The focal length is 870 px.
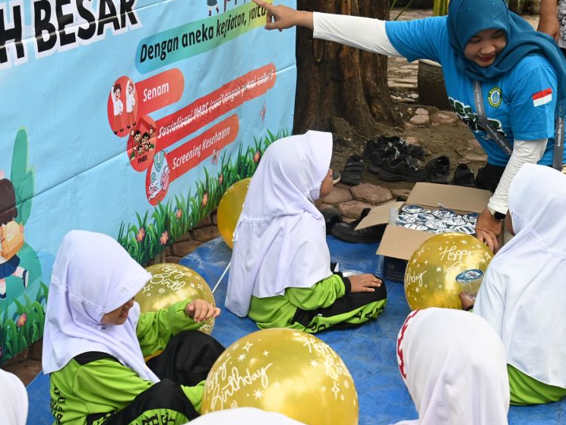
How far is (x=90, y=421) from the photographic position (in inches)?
115

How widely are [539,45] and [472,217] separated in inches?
39.4

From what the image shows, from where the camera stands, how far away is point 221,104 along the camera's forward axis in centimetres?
495

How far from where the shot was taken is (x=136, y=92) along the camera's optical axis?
412cm

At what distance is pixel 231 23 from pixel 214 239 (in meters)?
1.23

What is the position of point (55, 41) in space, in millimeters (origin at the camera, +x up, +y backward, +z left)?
(689, -3544, 914)

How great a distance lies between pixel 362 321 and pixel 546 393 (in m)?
0.96

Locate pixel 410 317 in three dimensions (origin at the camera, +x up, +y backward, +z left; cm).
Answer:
(-33, -271, -40)

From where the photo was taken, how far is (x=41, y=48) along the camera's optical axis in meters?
3.47

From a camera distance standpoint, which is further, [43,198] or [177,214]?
[177,214]

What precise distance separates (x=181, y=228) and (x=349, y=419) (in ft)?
7.62

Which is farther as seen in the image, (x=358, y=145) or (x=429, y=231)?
(x=358, y=145)

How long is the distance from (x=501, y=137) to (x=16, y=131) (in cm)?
243

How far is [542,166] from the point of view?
11.4ft

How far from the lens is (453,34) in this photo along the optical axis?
14.1 feet

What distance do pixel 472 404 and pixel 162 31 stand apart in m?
2.67

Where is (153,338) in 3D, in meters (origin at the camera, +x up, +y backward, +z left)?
(-0.50, -3.44, 0.51)

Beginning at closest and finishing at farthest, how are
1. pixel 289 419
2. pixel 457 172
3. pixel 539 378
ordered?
pixel 289 419, pixel 539 378, pixel 457 172

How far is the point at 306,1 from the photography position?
6.40 meters

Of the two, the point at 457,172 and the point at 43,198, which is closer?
the point at 43,198

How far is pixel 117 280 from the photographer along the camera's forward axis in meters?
2.89

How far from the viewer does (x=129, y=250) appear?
4299 millimetres

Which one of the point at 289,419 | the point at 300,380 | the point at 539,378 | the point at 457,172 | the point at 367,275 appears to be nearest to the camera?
the point at 289,419
